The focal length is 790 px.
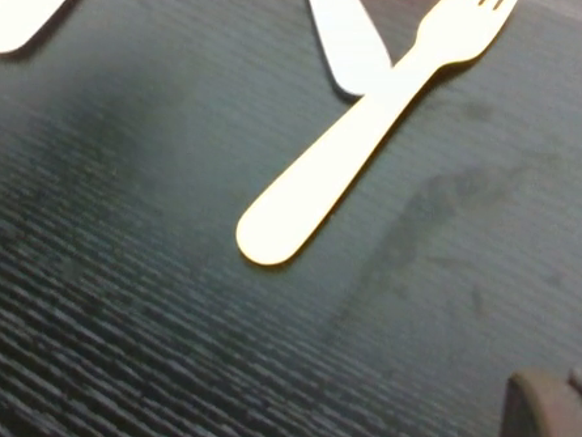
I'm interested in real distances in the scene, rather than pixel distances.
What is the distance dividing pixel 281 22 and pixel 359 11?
0.032 metres

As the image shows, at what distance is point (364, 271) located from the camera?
0.928ft

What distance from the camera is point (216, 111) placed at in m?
0.311

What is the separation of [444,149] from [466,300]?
0.199 ft

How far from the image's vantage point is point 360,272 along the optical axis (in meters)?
0.282

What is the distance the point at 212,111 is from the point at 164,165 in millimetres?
30

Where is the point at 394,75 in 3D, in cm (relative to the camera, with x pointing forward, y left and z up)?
(31.4, -4.0, 5.6)

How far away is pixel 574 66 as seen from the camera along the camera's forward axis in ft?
1.065

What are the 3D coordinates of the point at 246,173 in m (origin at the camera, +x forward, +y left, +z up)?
(0.299, 0.017, 0.017)

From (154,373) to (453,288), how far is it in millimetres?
107

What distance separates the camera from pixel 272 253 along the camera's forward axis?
28.2 centimetres

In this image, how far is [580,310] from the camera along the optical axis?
27.9 centimetres

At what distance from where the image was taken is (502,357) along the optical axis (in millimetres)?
271

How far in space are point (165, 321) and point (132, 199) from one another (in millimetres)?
50

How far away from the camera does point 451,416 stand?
0.858 feet

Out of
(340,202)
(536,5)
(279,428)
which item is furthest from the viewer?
(536,5)

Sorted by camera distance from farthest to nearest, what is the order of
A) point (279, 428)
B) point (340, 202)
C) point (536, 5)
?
point (536, 5), point (340, 202), point (279, 428)

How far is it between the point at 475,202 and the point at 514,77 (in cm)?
5.9

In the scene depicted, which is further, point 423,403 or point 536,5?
point 536,5

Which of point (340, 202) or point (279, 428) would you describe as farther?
point (340, 202)

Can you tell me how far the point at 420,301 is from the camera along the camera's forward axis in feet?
0.914

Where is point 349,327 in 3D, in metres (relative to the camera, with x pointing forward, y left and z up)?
(0.273, -0.020, -0.037)
